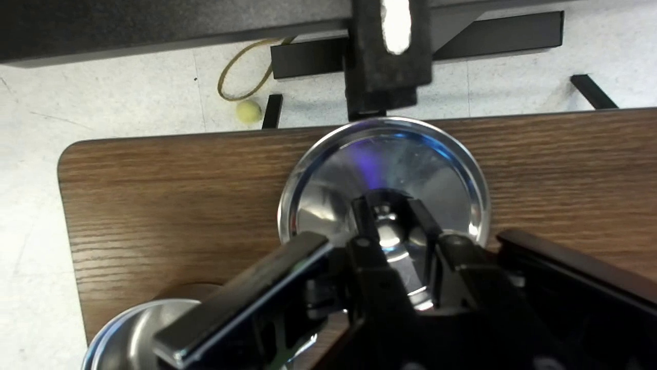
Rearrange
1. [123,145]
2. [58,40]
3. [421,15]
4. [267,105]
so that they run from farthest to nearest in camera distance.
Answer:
[267,105] → [123,145] → [58,40] → [421,15]

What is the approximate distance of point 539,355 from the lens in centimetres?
7.2

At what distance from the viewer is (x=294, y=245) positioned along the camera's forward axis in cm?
12.6

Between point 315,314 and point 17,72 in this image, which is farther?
point 17,72

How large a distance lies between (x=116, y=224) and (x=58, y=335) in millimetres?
1207

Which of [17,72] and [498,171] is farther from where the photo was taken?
[17,72]

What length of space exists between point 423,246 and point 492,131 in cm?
7.2

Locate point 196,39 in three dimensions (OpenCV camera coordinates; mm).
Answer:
(-52, -58, 149)

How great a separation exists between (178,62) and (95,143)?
790 millimetres

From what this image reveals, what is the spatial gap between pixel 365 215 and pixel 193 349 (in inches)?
3.58

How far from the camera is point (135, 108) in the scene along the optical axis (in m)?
0.933

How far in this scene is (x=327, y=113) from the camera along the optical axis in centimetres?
88.1

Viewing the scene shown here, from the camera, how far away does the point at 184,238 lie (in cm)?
20.0

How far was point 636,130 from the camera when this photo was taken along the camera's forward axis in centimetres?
17.0

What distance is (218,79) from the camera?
35.37 inches

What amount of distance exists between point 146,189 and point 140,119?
845 mm

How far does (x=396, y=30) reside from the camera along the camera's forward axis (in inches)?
3.60

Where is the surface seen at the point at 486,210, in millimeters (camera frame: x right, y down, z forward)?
(76, 12, 180)

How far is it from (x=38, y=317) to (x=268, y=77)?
97.5 cm

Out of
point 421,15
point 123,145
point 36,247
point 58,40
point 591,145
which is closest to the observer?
point 421,15

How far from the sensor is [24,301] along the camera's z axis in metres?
1.091

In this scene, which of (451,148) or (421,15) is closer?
(421,15)

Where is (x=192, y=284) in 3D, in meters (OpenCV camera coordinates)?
(-0.072, 0.052, 0.199)
